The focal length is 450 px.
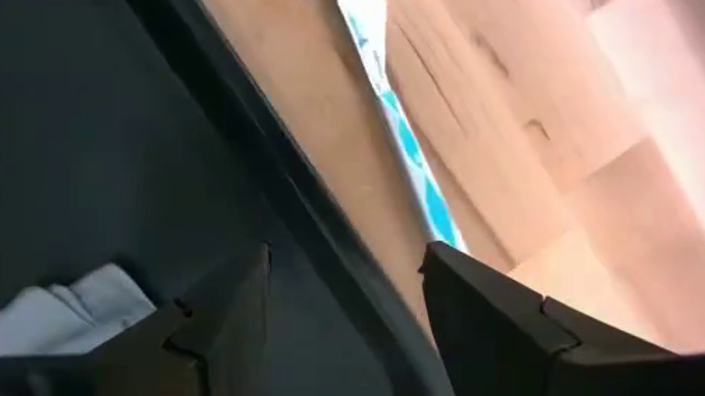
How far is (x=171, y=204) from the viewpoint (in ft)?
0.576

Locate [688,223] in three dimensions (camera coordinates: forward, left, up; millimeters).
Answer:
(215, -149, -11)

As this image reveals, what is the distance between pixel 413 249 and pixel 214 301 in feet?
0.429

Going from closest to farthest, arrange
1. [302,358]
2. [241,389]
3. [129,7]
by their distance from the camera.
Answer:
[241,389]
[129,7]
[302,358]

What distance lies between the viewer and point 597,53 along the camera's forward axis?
0.645 ft

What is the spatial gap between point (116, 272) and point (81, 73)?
7.7 centimetres

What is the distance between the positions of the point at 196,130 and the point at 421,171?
9.1cm

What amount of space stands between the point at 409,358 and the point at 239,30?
0.148 m

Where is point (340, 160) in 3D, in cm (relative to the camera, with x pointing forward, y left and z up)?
(18.4, 0.5, 1.5)

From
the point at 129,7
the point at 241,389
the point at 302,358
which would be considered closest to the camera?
the point at 241,389

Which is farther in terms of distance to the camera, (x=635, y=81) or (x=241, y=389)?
(x=635, y=81)

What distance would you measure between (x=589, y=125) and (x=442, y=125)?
64mm

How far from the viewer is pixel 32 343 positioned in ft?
0.540

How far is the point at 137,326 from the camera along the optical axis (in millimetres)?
64

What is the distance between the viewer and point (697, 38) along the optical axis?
0.669ft

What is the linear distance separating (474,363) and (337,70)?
0.420 ft

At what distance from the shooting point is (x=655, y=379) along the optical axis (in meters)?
0.049

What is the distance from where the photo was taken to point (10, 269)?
0.168m

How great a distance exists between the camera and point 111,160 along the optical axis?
6.67 inches

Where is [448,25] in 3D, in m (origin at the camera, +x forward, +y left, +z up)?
(0.185, -0.038, 0.069)

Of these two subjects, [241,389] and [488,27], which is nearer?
[241,389]

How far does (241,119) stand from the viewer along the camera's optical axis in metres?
0.162
